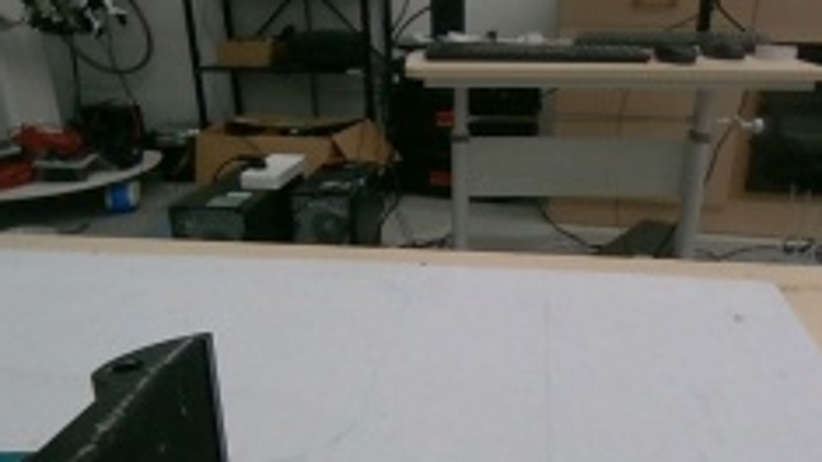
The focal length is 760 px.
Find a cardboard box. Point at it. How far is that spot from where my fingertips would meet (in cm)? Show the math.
Where the fingertips would meet: at (530, 397), depth ≈ 11.2 cm
Cardboard box: at (327, 138), depth ≈ 251.2 cm
Ahead = object depth - fingertip depth = 251.2 - 11.2 = 240.0 cm
Right of the fingertips ≈ -48.0 cm
Down from the fingertips ≈ -68.1 cm
Total distance = √(ahead² + right² + down²) = √(240.0² + (-48.0)² + (-68.1)²) = 254.1 cm
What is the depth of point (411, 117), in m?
2.780
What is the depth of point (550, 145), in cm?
182.7
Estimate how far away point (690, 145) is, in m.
1.791
